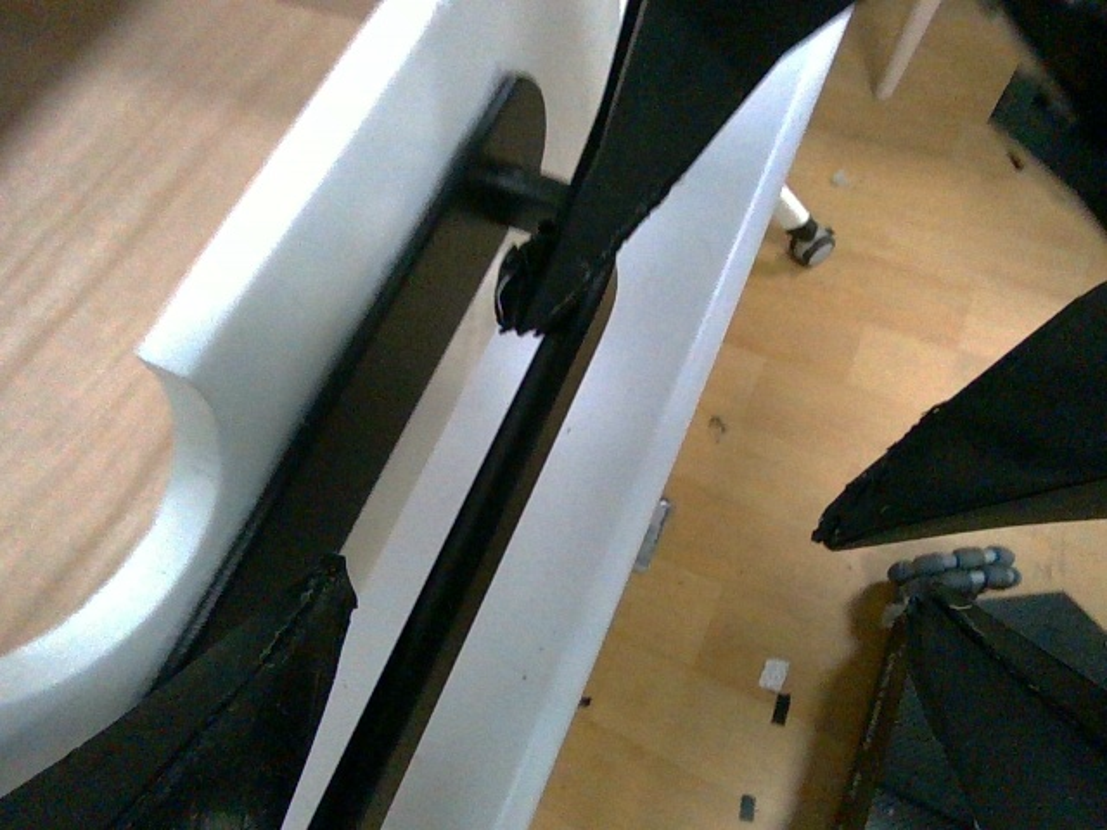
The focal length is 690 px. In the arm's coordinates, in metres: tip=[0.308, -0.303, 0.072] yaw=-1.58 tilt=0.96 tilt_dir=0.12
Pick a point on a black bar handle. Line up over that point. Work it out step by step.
Black bar handle: at (476, 554)
Spot straight below the gripper: (664, 722)
Error right in the image ≈ -0.021 m
Error up in the image ≈ 0.004 m
Image right, in the arm's axes = (cos(yaw), sin(yaw)) = (cos(-1.58), sin(-1.58)) = (-0.009, -1.000)
Image up, in the arm's axes = (-sin(yaw), cos(yaw)) = (1.000, -0.009)
Move = error right × image right + error up × image up = -0.021 × (-0.009, -1.000) + 0.004 × (1.000, -0.009) = (0.004, 0.021) m
New position = tip + move = (0.308, -0.303) + (0.004, 0.021) = (0.312, -0.282) m
Distance to move = √(0.004² + 0.021²) = 0.021 m
Lined up already (within 0.02 m)? 0.021 ≥ 0.02, so no
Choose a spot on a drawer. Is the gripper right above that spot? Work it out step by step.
Drawer: at (675, 398)
Spot straight below the gripper: (664, 722)
Error right in the image ≈ 0.015 m
Error up in the image ≈ 0.106 m
Image right, in the arm's axes = (cos(yaw), sin(yaw)) = (cos(-1.58), sin(-1.58)) = (-0.009, -1.000)
Image up, in the arm's axes = (-sin(yaw), cos(yaw)) = (1.000, -0.009)
Move = error right × image right + error up × image up = 0.015 × (-0.009, -1.000) + 0.106 × (1.000, -0.009) = (0.106, -0.016) m
New position = tip + move = (0.308, -0.303) + (0.106, -0.016) = (0.414, -0.319) m
Distance to move = √(0.106² + (-0.016)²) = 0.107 m
Lined up (within 0.02 m)? 0.107 ≥ 0.02, so no
